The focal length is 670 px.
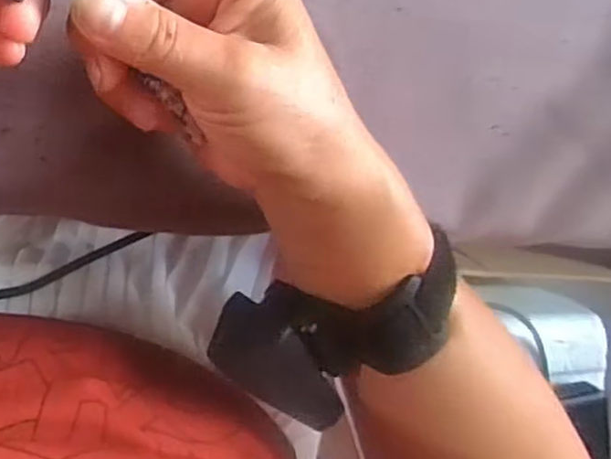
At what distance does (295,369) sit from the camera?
0.291 meters

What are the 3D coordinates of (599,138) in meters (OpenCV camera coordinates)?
(0.140, -0.048, 0.354)

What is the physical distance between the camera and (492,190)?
35.0cm

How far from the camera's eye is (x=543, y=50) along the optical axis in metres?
0.342

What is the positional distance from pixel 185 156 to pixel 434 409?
0.477 feet

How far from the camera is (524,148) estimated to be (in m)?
0.349

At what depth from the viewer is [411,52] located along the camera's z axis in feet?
1.055

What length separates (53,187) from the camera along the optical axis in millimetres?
273

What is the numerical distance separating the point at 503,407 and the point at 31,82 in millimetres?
236

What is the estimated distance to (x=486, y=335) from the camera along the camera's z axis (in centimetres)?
30.9

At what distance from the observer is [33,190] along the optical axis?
27.0 cm

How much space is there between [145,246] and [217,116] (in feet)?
0.577

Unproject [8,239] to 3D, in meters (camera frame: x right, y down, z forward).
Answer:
(-0.166, 0.006, 0.358)

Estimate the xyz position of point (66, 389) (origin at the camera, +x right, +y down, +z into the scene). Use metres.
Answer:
(-0.095, 0.061, 0.265)

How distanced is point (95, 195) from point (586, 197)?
242mm

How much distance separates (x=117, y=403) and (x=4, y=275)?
0.357 feet

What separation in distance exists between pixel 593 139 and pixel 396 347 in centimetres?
15.4

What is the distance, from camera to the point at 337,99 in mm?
231
